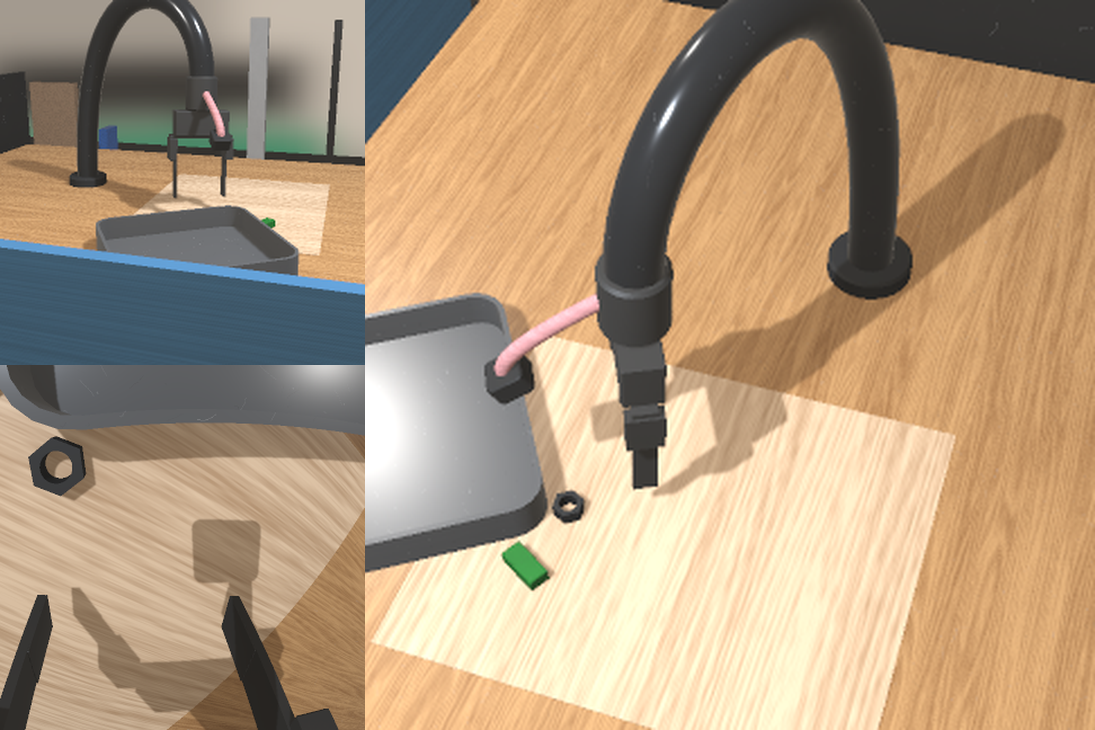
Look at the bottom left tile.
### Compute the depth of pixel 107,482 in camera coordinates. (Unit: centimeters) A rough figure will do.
15

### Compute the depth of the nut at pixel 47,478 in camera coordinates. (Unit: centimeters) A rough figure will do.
13

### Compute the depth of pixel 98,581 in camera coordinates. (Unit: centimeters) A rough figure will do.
17

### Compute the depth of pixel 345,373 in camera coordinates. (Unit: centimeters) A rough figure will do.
15

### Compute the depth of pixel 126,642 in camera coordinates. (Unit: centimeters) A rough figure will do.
20

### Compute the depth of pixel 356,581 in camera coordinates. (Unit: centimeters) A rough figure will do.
23

